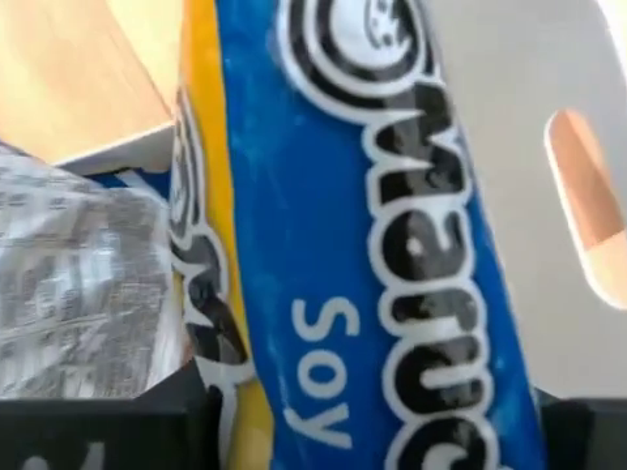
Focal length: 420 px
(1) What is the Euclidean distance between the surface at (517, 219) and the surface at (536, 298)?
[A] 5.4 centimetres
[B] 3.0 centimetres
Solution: [B] 3.0 centimetres
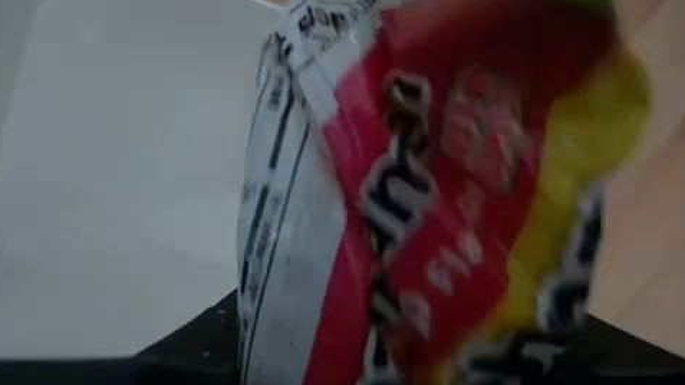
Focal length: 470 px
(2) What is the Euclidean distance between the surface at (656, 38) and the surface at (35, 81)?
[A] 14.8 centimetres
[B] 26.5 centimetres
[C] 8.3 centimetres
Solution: [B] 26.5 centimetres
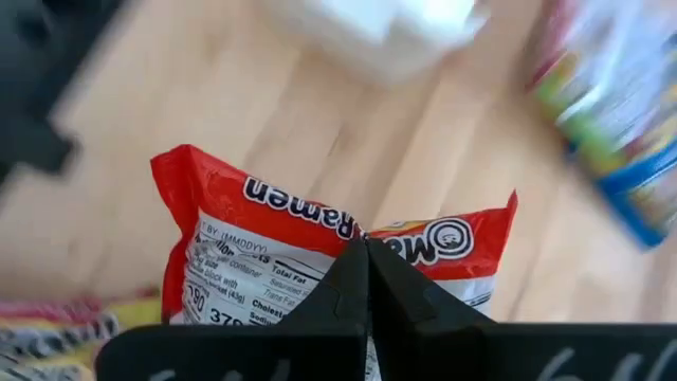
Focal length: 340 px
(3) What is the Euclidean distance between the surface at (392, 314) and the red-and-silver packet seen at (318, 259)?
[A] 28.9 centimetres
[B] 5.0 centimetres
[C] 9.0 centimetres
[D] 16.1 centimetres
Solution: [B] 5.0 centimetres
